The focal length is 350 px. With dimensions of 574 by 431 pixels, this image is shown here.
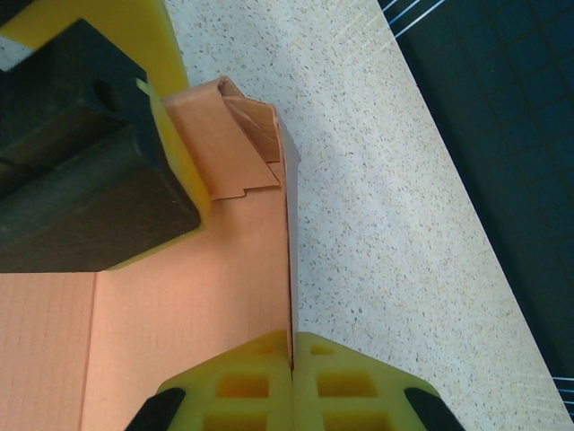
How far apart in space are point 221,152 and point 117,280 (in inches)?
3.05

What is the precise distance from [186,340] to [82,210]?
7.9 centimetres

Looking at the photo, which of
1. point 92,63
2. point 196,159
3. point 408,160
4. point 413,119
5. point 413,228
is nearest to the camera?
point 92,63

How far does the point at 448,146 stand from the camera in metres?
0.449

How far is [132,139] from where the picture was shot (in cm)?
6.3

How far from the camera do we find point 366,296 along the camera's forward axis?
0.943 feet

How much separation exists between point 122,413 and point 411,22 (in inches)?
19.21

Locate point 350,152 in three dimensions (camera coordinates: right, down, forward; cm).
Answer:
(5.7, -6.1, 32.2)

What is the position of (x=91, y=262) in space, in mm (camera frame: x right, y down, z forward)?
(-54, 12, 95)

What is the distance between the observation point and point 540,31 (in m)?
0.356

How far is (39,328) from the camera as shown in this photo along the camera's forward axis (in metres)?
0.140

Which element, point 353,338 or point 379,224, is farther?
point 379,224

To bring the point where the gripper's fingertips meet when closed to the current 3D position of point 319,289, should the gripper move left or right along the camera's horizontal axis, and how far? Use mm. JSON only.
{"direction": "right", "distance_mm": 22}

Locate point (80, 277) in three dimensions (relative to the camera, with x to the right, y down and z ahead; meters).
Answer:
(-0.088, 0.025, 0.148)

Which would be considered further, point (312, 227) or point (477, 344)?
point (477, 344)

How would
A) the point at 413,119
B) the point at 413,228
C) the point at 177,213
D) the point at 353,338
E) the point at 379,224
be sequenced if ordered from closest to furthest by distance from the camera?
the point at 177,213 < the point at 353,338 < the point at 379,224 < the point at 413,228 < the point at 413,119

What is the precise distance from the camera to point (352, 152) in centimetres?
32.5

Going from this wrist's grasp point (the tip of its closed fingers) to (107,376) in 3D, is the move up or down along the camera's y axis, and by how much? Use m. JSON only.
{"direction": "down", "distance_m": 0.030}

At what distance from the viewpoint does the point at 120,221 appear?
7.9 cm

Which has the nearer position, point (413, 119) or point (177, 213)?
point (177, 213)

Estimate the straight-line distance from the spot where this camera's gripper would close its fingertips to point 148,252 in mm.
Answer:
49

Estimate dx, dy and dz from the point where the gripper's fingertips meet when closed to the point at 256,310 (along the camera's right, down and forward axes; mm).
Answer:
(-13, -2, 33)

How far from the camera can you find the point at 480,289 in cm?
39.7

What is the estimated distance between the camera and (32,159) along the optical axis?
0.062m

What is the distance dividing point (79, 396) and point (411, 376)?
140mm

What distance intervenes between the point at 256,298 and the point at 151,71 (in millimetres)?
99
